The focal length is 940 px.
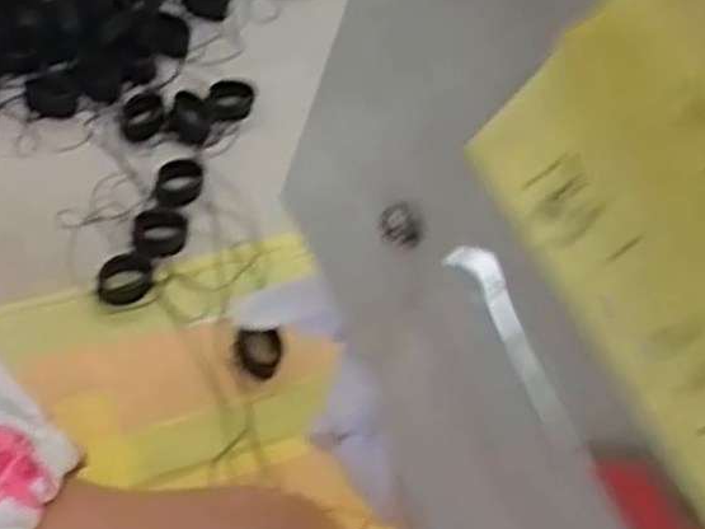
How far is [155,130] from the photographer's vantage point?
13.95 inches

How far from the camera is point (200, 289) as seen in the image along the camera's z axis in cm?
32.1

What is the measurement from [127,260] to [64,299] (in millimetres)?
26

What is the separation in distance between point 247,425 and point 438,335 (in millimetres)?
152

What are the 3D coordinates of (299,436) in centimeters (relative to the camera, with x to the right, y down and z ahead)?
(-1.9, 5.5, 30.6)

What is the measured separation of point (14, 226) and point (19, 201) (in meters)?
0.01

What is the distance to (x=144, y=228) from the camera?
0.33 m

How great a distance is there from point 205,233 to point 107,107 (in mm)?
67

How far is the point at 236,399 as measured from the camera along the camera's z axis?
0.30m

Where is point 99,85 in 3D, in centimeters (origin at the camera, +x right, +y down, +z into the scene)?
(-9.9, -7.0, 35.4)

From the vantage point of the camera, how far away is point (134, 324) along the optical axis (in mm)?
311

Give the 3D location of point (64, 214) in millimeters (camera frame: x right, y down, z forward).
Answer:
(-104, -18, 324)

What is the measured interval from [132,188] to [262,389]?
0.09m

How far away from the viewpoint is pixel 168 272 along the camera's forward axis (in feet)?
1.05

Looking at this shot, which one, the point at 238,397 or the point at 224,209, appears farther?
the point at 224,209

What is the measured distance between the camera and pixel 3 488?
0.21m

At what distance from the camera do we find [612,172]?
96mm

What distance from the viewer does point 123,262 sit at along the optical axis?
1.035 feet

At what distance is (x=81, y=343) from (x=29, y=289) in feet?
0.09
